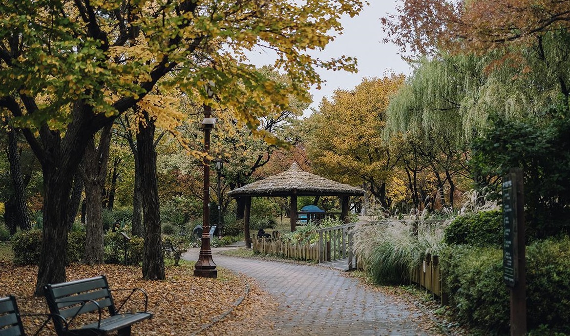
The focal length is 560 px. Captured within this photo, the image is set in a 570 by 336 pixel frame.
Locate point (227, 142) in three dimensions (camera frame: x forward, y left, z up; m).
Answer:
(34.16, 3.52, 1.57)

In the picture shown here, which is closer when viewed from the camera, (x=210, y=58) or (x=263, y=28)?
(x=263, y=28)

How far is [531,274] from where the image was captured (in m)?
6.13

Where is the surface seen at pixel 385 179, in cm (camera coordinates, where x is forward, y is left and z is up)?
(3381, -606, -72)

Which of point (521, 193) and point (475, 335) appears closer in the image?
point (521, 193)

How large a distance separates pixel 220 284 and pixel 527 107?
1046 cm

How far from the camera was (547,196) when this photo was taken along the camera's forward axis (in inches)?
310

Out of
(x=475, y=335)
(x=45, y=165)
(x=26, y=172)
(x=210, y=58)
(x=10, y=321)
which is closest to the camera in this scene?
(x=10, y=321)

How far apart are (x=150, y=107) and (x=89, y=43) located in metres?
4.02

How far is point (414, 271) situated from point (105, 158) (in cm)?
880

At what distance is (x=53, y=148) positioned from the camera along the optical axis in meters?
8.73

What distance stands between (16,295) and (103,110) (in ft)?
13.2

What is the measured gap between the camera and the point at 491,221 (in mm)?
9453

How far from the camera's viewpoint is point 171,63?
8.61 meters

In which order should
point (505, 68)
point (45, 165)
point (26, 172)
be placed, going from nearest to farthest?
point (45, 165) < point (505, 68) < point (26, 172)

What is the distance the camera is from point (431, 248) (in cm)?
1112

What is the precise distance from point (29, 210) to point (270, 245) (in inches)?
773

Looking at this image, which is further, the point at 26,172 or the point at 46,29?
the point at 26,172

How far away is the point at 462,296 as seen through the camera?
7348 mm

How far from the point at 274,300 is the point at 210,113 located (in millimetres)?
4923

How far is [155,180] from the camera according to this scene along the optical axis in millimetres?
12148

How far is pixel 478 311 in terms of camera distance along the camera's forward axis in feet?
22.0

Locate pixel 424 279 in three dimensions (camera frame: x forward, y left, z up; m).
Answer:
(11.18, -2.79, -2.23)
